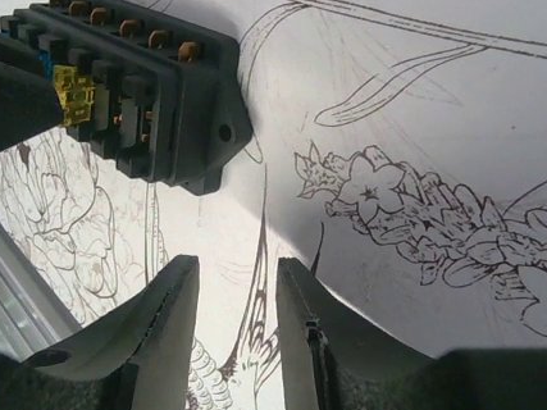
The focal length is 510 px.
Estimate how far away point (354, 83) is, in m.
0.13
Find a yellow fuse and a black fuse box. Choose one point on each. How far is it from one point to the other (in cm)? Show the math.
Yellow fuse: at (76, 89), depth ≈ 15.9 cm
Black fuse box: at (144, 78), depth ≈ 14.8 cm
Difference in the image plane ≈ 2.4 cm
Depth difference = 15.9 - 14.8 = 1.1 cm
Total distance = √(difference in the image plane² + depth difference²) = √(2.4² + 1.1²) = 2.6 cm
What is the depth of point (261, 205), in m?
0.16
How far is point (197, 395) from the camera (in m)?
0.22
